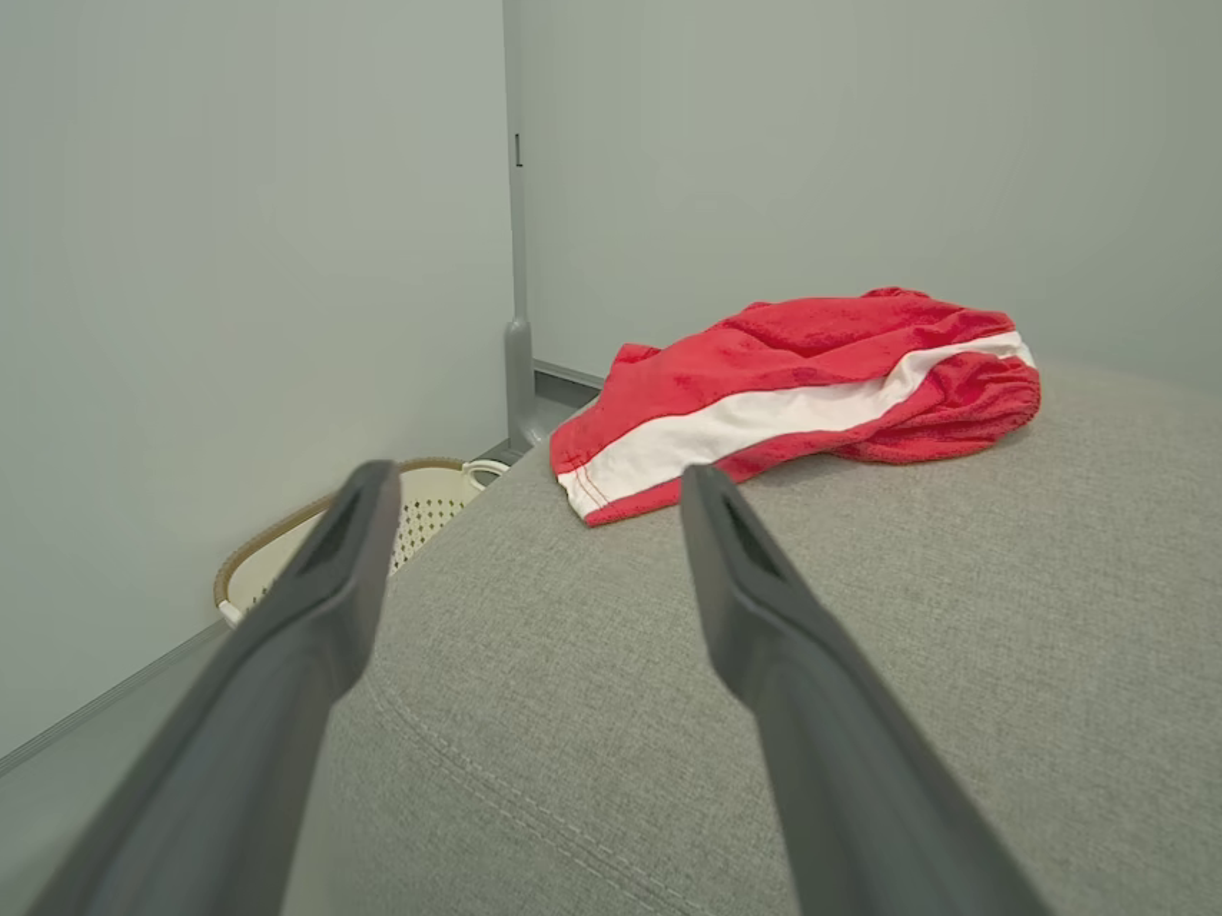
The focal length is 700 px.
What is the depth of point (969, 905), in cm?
5.0
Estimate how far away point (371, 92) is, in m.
0.62
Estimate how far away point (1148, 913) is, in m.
0.20
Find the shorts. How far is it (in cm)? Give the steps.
Location: (799, 391)
Opposite edges: (550, 439), (1028, 347)
Apparent size = √((1028 − 550)² + (439 − 347)²) = 487 px
Physical size ≈ 27.6 cm
Distance = focal length × physical size ÷ apparent size = 700 × 27.6 ÷ 487 = 39.7 cm
